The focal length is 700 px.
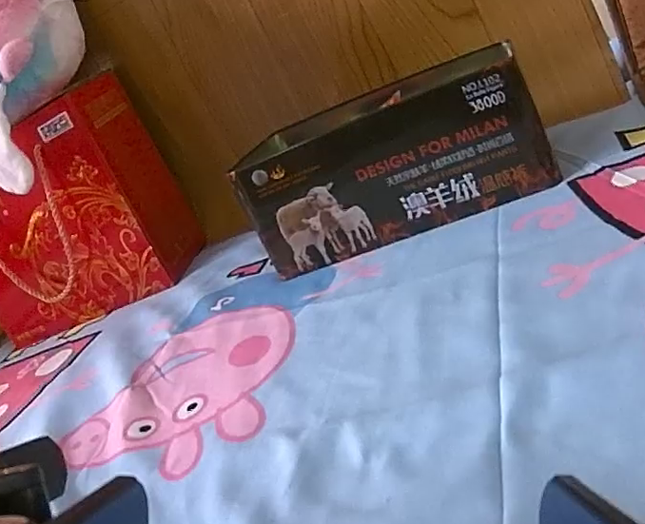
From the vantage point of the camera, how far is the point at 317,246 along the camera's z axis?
465 millimetres

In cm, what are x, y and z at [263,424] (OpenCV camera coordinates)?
(-2.8, 7.5, 32.0)

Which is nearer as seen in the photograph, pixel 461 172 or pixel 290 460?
pixel 290 460

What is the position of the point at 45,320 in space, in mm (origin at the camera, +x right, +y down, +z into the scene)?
(-266, 52, 641)

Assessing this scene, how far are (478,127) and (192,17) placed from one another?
0.320 m

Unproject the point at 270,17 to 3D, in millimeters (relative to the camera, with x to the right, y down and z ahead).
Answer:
(-46, -214, 593)

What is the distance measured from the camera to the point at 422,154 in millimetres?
426

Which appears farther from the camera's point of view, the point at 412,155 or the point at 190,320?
the point at 190,320

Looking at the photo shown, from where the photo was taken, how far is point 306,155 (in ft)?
1.454

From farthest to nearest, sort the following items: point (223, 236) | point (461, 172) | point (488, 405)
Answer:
point (223, 236) → point (461, 172) → point (488, 405)

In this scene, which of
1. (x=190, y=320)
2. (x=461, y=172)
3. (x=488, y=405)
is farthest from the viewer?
(x=190, y=320)

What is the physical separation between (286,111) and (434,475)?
45.5cm

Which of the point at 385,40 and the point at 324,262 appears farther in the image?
the point at 385,40

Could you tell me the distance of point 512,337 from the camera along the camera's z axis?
0.951 ft

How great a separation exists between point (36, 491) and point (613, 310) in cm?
22.5

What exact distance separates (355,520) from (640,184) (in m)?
0.245

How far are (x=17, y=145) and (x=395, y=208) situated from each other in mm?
341

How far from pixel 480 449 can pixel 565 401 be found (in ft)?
0.114

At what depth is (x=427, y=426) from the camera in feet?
0.867

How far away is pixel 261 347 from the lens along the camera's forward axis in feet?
1.302

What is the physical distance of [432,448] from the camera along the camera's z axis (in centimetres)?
25.2

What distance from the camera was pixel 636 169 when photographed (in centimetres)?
37.9

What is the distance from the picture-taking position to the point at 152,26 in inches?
24.39
